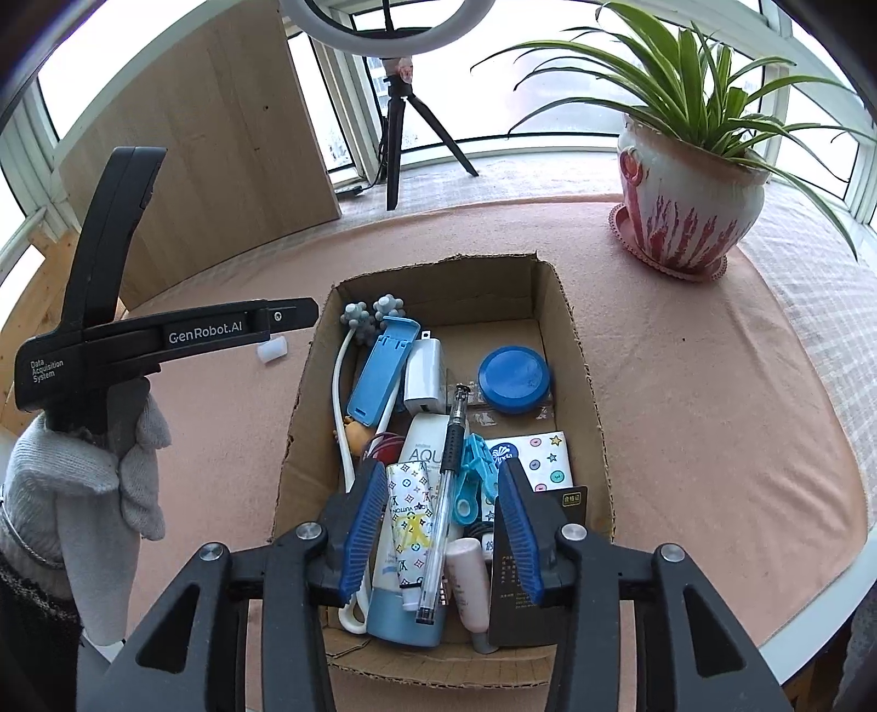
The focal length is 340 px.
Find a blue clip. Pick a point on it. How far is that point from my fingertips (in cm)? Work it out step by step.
Where the fingertips would meet: pixel (443, 473), depth ≈ 12.9 cm
Blue clip: pixel (388, 357), depth ≈ 23.1 cm
Forward = object depth − fingertip depth = 23.1 − 12.9 = 10.2 cm
Right of the fingertips ≈ -3.7 cm
Down from the fingertips ≈ -5.2 cm
Distance = √(forward² + right² + down²) = √(10.2² + (-3.7)² + (-5.2)²) = 12.0 cm
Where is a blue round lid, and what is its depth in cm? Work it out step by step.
Position in the image: (513, 377)
Opposite edges: (482, 392), (547, 366)
Span in the image = √((547 − 482)² + (392 − 366)²) = 70 px
True span ≈ 4.9 cm
Depth = focal length × true span ÷ span in the image = 340 × 4.9 ÷ 70 = 23.8 cm
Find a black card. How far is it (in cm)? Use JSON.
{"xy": [519, 624], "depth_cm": 14.2}
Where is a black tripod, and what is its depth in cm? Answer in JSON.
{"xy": [397, 92], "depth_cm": 32.0}
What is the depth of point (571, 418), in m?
0.19
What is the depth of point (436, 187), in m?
0.45
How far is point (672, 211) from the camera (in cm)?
21.5
